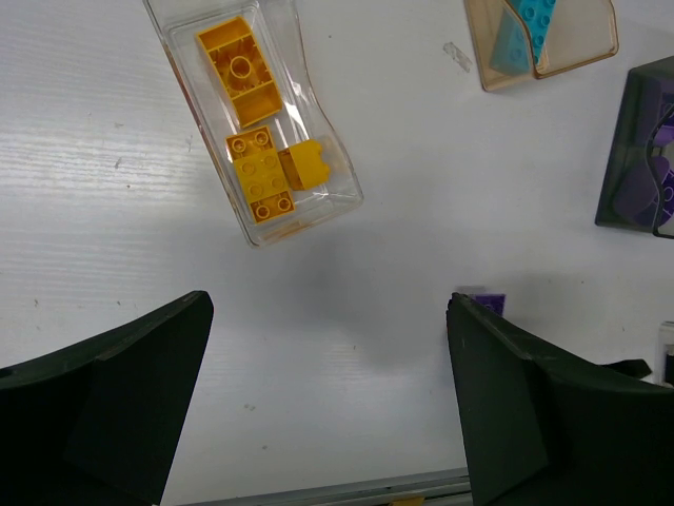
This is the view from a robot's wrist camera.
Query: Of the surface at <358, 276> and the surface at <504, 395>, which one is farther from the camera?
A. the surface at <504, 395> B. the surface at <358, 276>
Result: B
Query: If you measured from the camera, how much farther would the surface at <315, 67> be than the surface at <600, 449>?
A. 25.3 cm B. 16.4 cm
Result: A
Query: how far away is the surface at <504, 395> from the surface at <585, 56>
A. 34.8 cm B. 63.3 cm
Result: A
